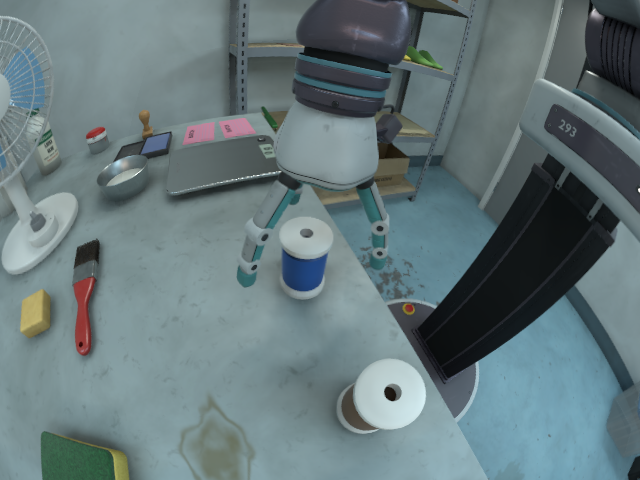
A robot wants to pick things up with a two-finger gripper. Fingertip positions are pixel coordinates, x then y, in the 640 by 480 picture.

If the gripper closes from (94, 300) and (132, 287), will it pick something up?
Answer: No

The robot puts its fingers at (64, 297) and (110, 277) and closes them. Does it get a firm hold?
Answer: Yes

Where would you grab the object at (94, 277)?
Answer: [[70, 289], [102, 279]]

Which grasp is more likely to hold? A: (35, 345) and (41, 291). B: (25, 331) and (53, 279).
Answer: A

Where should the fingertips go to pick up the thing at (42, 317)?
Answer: [[23, 337], [54, 323]]

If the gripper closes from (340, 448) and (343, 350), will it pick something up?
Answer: No

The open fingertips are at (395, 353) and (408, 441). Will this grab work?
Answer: Yes

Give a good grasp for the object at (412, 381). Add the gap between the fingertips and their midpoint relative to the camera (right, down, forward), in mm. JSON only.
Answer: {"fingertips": [[356, 361], [399, 439]], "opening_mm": 73, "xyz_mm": [43, 120, 163]}

